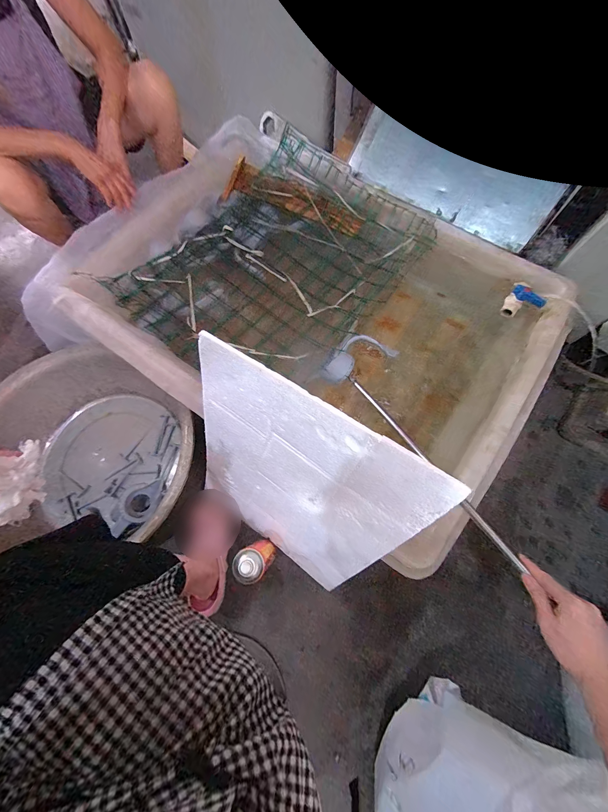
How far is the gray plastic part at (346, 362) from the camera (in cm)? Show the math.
Edges: (321, 376), (386, 346)
Real size ≈ 17.5 cm
Size in the image = sqrt((386 - 321)^2 + (376 - 346)^2) = 72 px
Focal length ≈ 290 px
Distance = focal length * real size / size in the image = 290 * 17.5 / 72 = 70.5 cm
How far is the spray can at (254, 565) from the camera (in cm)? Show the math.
Edges: (267, 539), (237, 582)
Real size ≈ 11.7 cm
Size in the image = sqrt((267 - 237)^2 + (582 - 539)^2) = 52 px
Distance = focal length * real size / size in the image = 290 * 11.7 / 52 = 65.2 cm
